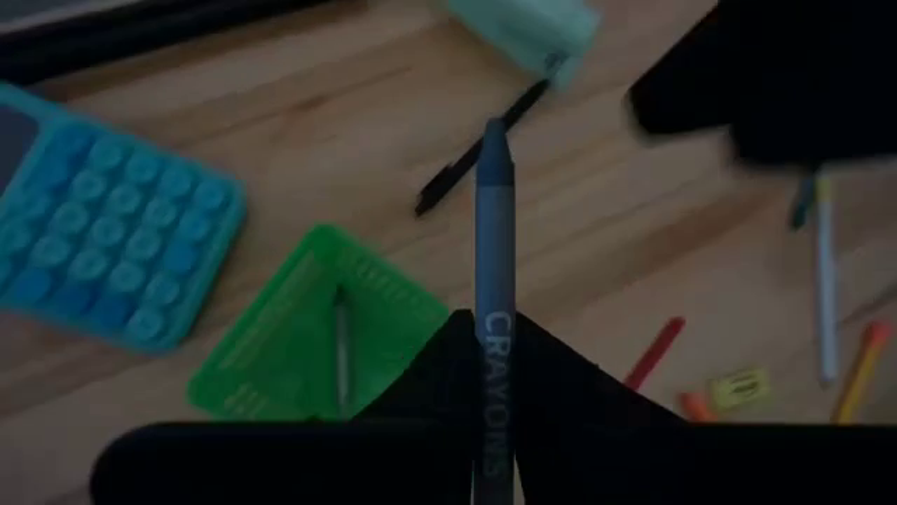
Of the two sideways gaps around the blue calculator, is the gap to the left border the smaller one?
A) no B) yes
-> B
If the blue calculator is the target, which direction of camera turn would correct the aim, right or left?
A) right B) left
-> B
